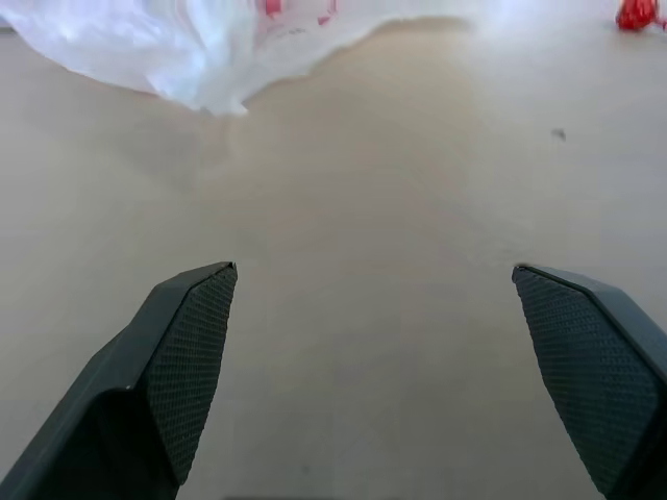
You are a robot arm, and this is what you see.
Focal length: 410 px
What distance separates pixel (452, 21) from the camera? In centimeters, please. Leave out the unit. Answer: 28.2
What is the distance between the camera and pixel (163, 170)? In centimeters, please. Leave out the unit. Answer: 18.4
Looking at this photo, is pixel (288, 85) farther from the camera than pixel (624, 15)? Answer: no
